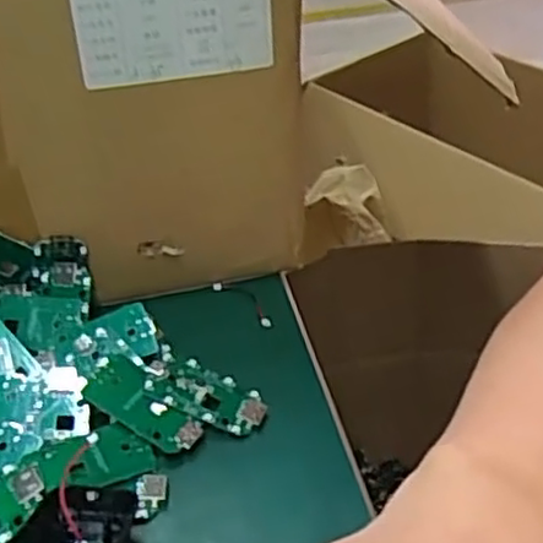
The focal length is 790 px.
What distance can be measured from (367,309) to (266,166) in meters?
0.432

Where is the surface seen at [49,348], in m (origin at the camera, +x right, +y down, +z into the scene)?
(-0.120, 0.041, 0.434)

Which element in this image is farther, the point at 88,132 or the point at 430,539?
the point at 88,132

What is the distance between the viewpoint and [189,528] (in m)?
0.372

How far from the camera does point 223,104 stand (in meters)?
0.432

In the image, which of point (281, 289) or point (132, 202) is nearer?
point (132, 202)

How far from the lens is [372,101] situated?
1594mm

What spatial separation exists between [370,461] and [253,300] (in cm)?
58.9

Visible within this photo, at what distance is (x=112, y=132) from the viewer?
427 millimetres

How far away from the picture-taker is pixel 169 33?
0.400m

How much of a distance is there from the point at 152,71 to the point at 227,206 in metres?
0.096

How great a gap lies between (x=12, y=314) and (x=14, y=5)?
16.7cm

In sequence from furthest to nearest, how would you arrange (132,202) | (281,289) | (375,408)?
(375,408) → (281,289) → (132,202)

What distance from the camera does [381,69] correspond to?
159.2cm

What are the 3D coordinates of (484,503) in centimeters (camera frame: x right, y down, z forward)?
(5.1, 5.5, 19.1)

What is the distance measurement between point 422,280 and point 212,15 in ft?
1.656

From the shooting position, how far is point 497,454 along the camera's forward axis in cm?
20.6

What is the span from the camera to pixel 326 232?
1.243 metres

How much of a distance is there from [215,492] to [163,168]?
178mm

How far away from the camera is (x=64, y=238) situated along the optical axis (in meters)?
0.454

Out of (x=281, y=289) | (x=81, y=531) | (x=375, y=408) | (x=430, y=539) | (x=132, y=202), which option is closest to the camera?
(x=430, y=539)

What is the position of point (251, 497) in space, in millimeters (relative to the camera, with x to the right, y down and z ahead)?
(-9, 108, 386)

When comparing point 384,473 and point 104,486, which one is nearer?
point 104,486
